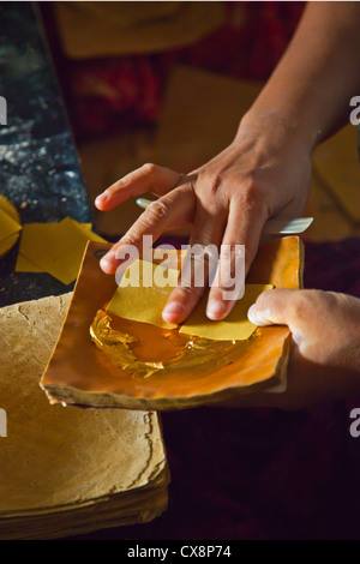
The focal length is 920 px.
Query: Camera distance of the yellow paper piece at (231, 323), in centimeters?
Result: Close to 51.3 cm.
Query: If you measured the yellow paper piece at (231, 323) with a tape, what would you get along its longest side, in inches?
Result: Estimated 2.3 in.
